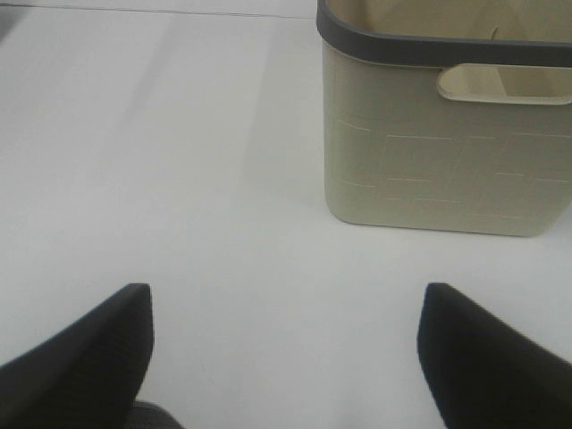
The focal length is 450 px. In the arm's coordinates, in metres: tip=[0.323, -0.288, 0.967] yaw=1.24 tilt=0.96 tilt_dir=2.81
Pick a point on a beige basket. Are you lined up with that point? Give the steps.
Beige basket: pixel (447, 144)
Going straight down, the gripper lands: below the image
Error right in the image ~ 0.121 m
Error up in the image ~ 0.172 m
Image right, in the arm's axes = (cos(yaw), sin(yaw)) = (cos(1.24), sin(1.24)) = (0.325, 0.946)
Image up, in the arm's axes = (-sin(yaw), cos(yaw)) = (-0.946, 0.325)
Move = error right * image right + error up * image up = 0.121 * (0.325, 0.946) + 0.172 * (-0.946, 0.325) = (-0.123, 0.170) m
New position = tip + move = (0.323, -0.288) + (-0.123, 0.170) = (0.200, -0.118) m
Distance to move = sqrt((-0.123)**2 + 0.170**2) = 0.210 m
Lined up (within 0.02 m)? 0.210 >= 0.02, so no
